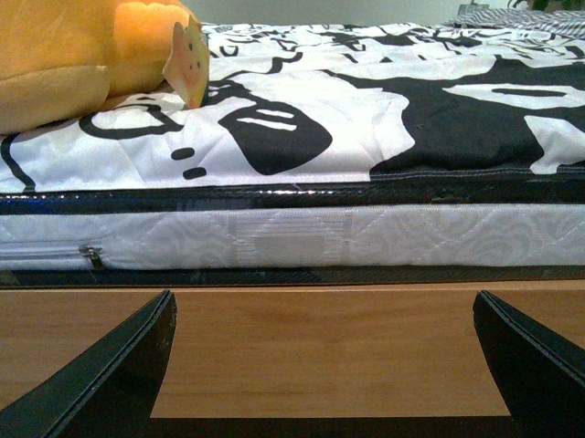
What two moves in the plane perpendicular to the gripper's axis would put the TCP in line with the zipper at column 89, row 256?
Left by 15.4 cm, down by 8.0 cm.

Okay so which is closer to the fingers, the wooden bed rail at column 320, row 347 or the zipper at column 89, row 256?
The wooden bed rail.

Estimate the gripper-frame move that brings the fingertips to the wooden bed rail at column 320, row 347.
Right by 1.2 cm, down by 14.2 cm, forward by 10.9 cm.

